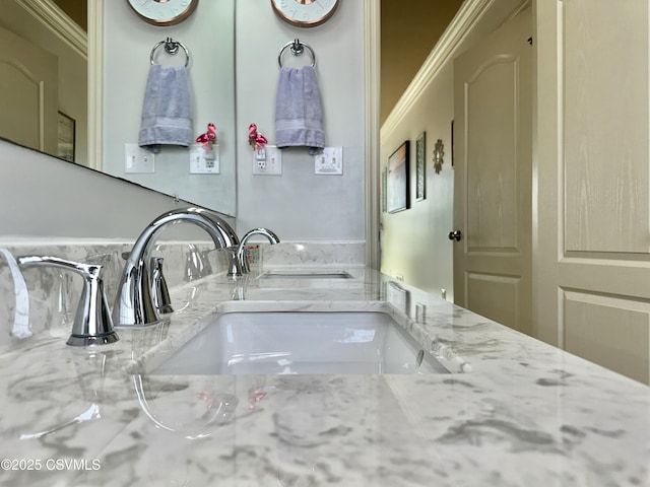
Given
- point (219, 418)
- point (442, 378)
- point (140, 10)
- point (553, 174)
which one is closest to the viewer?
point (219, 418)

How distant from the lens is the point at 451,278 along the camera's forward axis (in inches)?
133

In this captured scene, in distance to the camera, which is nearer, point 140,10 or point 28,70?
point 28,70

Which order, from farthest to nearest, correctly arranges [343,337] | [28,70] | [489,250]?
[489,250] > [343,337] > [28,70]

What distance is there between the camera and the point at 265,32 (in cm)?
178

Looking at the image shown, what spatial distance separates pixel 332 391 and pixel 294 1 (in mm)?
1799

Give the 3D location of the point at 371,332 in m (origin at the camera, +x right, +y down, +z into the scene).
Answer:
(0.08, 0.15, 0.73)

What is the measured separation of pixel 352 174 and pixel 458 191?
105 centimetres

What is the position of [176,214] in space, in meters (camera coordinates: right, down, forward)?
(-0.18, -0.04, 0.54)

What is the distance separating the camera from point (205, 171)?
1517 mm

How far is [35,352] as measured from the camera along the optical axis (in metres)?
0.42

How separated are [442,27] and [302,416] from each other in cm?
350

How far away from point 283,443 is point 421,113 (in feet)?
13.7

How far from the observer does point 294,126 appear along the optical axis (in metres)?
1.69

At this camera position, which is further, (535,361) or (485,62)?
(485,62)

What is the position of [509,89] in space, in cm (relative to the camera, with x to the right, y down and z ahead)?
(91, -76, 217)

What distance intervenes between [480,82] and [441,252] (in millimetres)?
1522

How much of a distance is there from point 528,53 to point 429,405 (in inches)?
85.2

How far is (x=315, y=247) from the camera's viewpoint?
180 centimetres

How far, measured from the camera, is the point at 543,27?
5.29 ft

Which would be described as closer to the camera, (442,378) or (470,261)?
(442,378)

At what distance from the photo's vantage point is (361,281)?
3.56 ft

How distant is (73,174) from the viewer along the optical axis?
2.18ft
